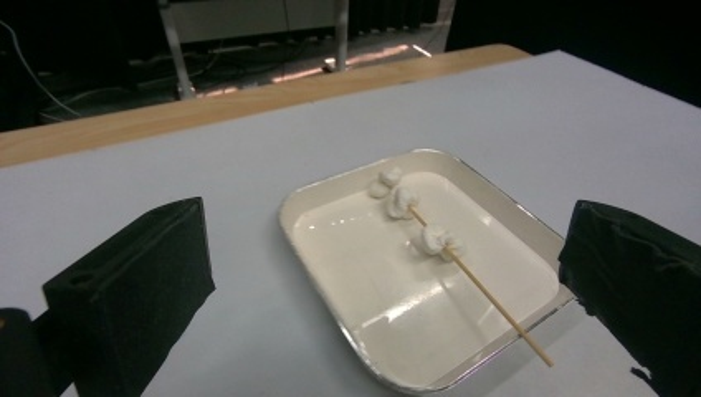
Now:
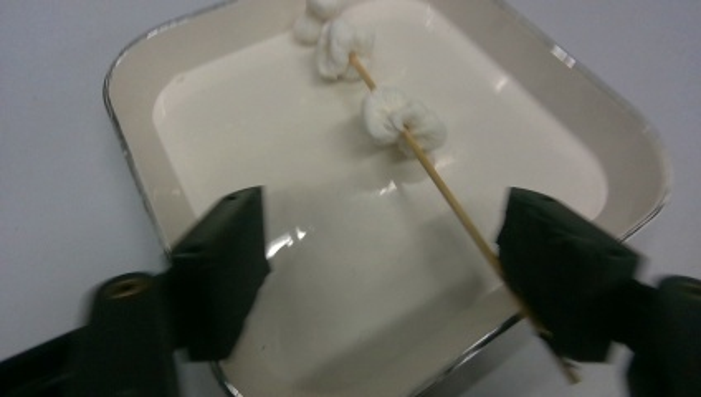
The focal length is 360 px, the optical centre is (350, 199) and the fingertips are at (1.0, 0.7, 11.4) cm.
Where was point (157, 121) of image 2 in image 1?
[296, 237]
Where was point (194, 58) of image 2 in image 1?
[315, 203]
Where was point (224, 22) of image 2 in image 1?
[333, 185]
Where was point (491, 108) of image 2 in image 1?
[486, 234]
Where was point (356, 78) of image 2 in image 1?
[410, 218]
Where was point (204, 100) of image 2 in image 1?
[321, 227]
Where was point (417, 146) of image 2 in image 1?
[453, 254]
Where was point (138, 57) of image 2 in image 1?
[291, 202]
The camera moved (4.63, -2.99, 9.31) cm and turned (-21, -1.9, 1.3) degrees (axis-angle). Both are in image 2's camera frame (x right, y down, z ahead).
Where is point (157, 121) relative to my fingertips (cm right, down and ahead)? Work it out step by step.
In image 1: (296, 237)
Lens distortion: small
Corrected for the turn = (296, 237) rotated by (21, 1.9, -1.3) degrees = (306, 104)
Shift in x = 306 − 157 = 149 px
Pixels from centre = 306 − 350 = -44 px
Depth = (focal length × move right − pixels from centre × move ahead) ÷ shift = (360 × 4.63 − (-44) × 9.31) ÷ 149 = (1666.8 − (-409.64)) ÷ 149 = 2076.44 ÷ 149 = 13.9 cm
Right of the camera = (x − centre x) × depth ÷ focal length = (157 − 350) × 13.9 ÷ 360 = -7.5 cm
Down from the camera = (y − centre y) × depth ÷ focal length = (121 − 199) × 13.9 ÷ 360 = -3.0 cm
Offset = (right, down, depth) − fingertips = (-7.5, -3.0, 13.9) − (1.0, 0.7, 11.4) = (-8.5, -3.7, 2.5) cm
Would the fingertips close on that exact spot? no
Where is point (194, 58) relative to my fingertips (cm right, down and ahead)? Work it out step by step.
In image 1: (315, 203)
Lens distortion: small
Corrected for the turn = (315, 203) rotated by (21, 1.9, -1.3) degrees = (324, 66)
Shift in x = 324 − 194 = 130 px
Pixels from centre = 324 − 350 = -26 px
Depth = (focal length × move right − pixels from centre × move ahead) ÷ shift = (360 × 4.63 − (-26) × 9.31) ÷ 130 = (1666.8 − (-242.06)) ÷ 130 = 1908.86 ÷ 130 = 14.7 cm
Right of the camera = (x − centre x) × depth ÷ focal length = (194 − 350) × 14.7 ÷ 360 = -6.4 cm
Down from the camera = (y − centre y) × depth ÷ focal length = (58 − 199) × 14.7 ÷ 360 = -5.8 cm
Offset = (right, down, depth) − fingertips = (-6.4, -5.8, 14.7) − (1.0, 0.7, 11.4) = (-7.4, -6.5, 3.3) cm
Would the fingertips close on that exact spot? no
